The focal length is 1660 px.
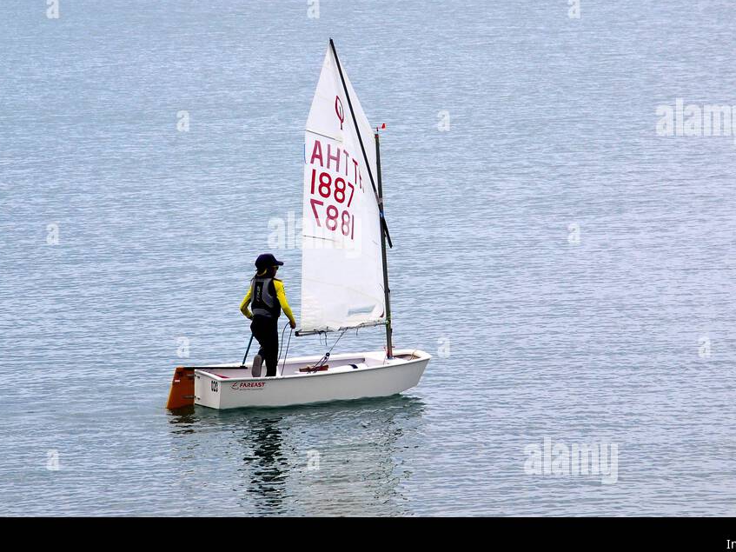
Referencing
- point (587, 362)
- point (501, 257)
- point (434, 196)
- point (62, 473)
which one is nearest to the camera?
point (62, 473)

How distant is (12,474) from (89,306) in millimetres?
17600

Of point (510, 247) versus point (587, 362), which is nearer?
point (587, 362)

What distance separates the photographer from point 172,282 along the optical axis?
5420 centimetres

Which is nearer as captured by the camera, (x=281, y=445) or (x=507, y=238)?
(x=281, y=445)

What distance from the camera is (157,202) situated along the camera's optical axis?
67.4m

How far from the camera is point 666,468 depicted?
113ft

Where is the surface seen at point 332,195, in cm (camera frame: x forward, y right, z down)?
(3912, -84, -190)

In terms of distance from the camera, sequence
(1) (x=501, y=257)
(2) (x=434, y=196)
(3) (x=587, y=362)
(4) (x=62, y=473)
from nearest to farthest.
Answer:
(4) (x=62, y=473), (3) (x=587, y=362), (1) (x=501, y=257), (2) (x=434, y=196)

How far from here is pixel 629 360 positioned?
43.8 meters

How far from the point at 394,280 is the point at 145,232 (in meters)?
12.6

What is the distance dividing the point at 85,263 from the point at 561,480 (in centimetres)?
2789

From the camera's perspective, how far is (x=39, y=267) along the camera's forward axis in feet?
186

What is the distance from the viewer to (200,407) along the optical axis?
37.5 m

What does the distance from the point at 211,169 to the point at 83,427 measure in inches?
1493

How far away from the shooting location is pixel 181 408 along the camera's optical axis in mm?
37447

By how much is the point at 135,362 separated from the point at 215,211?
22838mm

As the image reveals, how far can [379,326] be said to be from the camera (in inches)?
1853

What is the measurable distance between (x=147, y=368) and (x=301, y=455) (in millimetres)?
9414

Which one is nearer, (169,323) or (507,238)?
(169,323)

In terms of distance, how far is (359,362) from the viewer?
39077 millimetres

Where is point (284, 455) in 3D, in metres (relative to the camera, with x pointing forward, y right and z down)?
(34.21, -1.72, 3.71)
